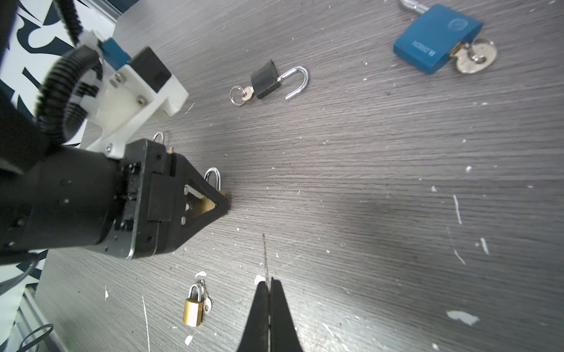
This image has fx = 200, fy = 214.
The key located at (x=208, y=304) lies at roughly twenty centimetres from the camera.
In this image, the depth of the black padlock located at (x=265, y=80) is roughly twenty-one centimetres.
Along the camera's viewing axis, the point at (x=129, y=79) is fourteen centimetres out.
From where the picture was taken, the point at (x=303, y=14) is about twenty-two centimetres away.
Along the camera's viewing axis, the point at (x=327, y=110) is eighteen centimetres out.
